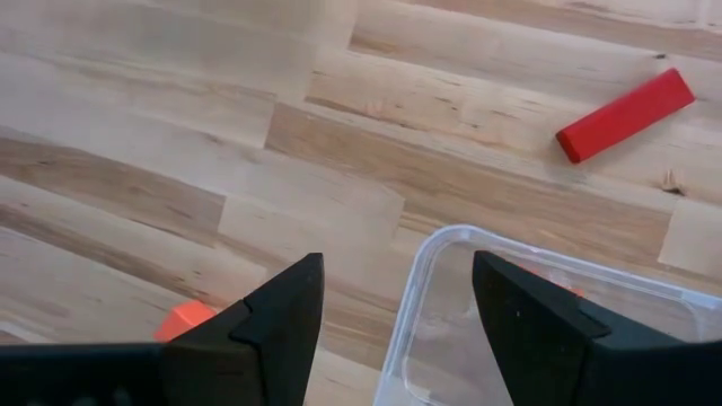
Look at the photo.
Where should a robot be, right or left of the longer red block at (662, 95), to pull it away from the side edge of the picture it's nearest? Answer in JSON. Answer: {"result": "left"}
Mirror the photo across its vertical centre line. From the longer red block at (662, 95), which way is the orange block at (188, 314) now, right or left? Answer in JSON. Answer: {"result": "right"}
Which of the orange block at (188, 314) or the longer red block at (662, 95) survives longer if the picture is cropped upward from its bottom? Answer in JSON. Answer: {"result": "the longer red block"}
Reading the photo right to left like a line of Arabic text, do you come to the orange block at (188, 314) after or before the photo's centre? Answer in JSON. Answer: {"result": "after"}
